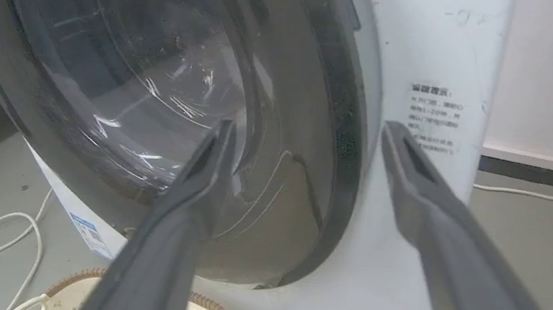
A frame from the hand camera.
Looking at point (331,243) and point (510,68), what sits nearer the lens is point (331,243).
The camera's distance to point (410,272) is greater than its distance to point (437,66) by 11 centimeters.
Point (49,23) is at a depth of 39 centimeters.
